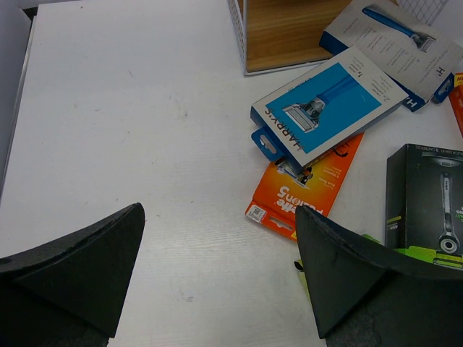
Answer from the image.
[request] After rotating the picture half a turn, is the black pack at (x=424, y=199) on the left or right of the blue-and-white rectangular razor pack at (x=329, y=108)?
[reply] Left
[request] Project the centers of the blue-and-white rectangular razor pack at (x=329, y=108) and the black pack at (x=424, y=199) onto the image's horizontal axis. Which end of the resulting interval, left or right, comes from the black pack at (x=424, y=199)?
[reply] Right
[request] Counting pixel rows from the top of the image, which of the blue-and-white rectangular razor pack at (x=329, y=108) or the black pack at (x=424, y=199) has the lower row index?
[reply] The blue-and-white rectangular razor pack
